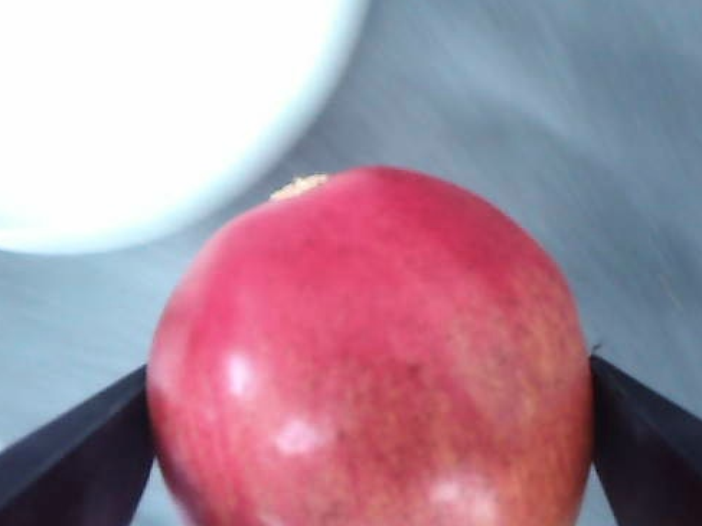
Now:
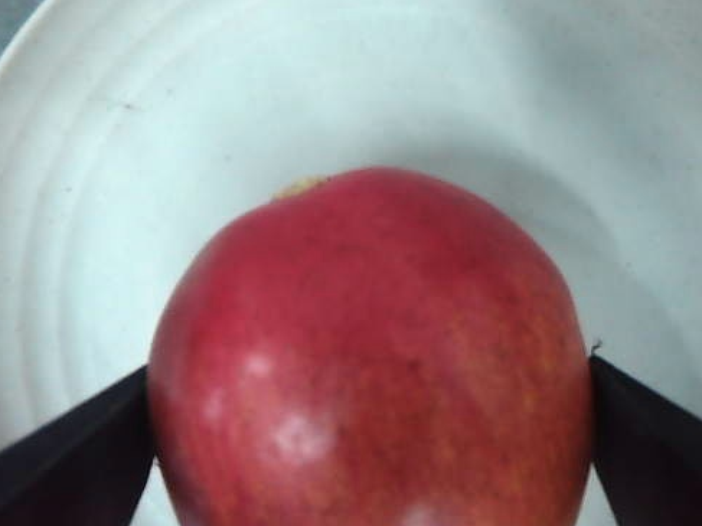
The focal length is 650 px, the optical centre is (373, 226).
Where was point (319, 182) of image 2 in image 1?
moved
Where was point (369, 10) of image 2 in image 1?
out of view
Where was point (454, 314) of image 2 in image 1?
moved
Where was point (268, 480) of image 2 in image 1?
moved
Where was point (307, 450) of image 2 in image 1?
moved
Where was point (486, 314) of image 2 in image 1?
moved
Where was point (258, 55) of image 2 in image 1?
out of view
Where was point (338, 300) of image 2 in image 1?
moved
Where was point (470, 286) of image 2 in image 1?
moved
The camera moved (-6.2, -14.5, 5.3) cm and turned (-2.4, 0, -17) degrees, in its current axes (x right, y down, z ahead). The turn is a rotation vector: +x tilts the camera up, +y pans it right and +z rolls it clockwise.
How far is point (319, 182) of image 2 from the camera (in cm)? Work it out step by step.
In image 1: it moved, so can't triangulate
Depth ≈ 11.4 cm
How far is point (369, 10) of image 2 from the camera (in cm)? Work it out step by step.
In image 1: out of view, so can't triangulate
Depth ≈ 15.1 cm
